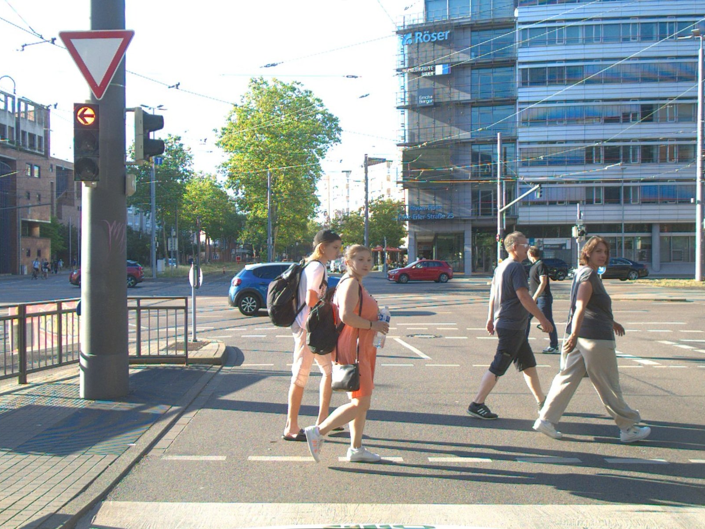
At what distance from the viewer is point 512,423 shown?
6.99 meters

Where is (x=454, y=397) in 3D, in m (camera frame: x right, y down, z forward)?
(1.17, 1.46, 8.21)

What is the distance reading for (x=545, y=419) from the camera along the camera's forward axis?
634cm

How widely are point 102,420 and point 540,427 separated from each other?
4070 millimetres

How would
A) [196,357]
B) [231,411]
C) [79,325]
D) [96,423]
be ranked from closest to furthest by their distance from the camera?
[96,423], [231,411], [79,325], [196,357]

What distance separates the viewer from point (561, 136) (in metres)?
60.8

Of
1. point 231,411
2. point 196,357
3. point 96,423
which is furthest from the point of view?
point 196,357

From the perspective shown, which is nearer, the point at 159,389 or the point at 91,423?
the point at 91,423

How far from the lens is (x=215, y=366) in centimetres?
1042

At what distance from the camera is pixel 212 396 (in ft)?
27.0

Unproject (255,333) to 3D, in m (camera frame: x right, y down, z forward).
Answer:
(-2.08, 1.42, 15.22)

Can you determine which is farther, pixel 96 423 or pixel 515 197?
pixel 515 197

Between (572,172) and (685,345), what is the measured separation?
49.5m

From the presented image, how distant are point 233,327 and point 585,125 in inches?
1986

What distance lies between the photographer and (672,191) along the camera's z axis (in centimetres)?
6004

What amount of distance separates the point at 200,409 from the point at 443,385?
10.1ft

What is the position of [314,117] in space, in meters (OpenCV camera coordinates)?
(-3.97, -14.61, 74.29)

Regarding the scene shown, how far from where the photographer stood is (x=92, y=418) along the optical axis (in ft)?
22.8

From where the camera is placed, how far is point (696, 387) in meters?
9.02

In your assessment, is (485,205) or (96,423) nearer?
(96,423)

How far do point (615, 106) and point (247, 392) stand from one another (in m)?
58.8

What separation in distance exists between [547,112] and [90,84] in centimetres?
5762

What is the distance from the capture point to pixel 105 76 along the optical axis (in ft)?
25.6
